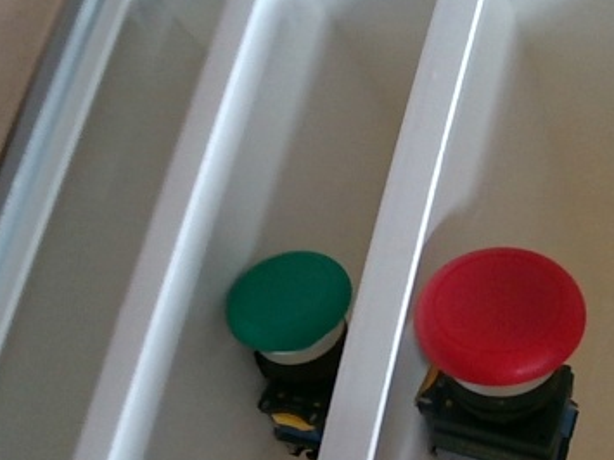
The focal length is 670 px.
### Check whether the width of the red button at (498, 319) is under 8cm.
yes

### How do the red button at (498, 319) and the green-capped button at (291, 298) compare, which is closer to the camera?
Checking the red button at (498, 319) against the green-capped button at (291, 298), the one with less depth is the red button.

